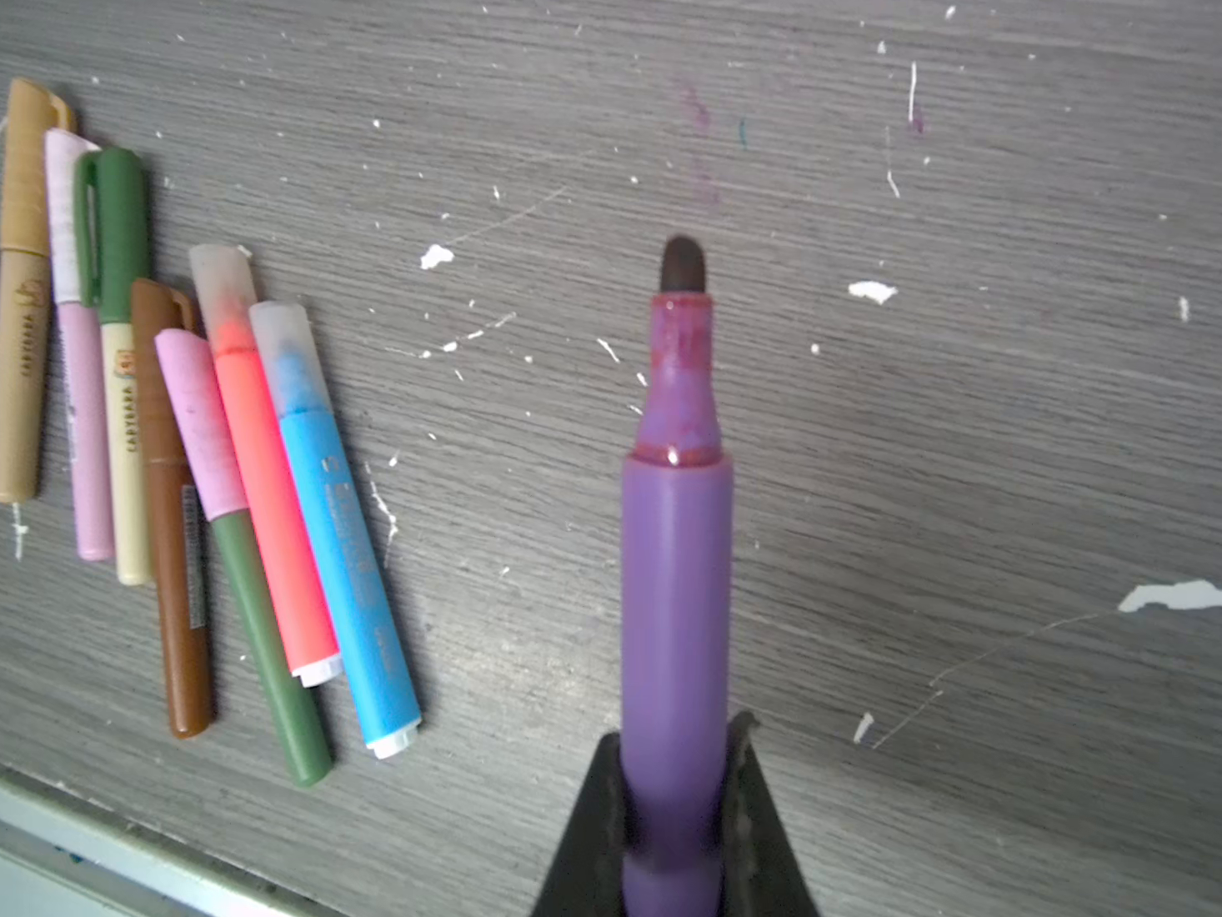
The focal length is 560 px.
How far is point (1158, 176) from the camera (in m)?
0.154
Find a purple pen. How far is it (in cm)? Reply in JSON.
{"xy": [675, 471], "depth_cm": 6.6}
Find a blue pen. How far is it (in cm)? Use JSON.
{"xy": [325, 485], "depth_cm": 17.0}
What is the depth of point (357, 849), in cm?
17.2
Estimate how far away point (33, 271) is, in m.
0.193
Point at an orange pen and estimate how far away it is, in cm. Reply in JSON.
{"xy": [219, 266], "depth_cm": 18.0}
